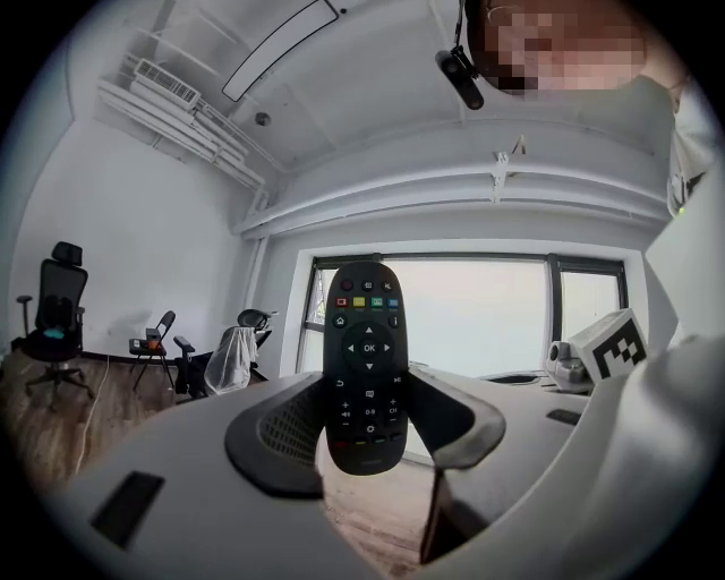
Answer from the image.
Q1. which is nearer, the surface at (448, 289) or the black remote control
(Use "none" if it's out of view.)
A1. The black remote control, I think.

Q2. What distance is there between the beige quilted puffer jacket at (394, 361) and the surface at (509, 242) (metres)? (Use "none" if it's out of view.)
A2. none

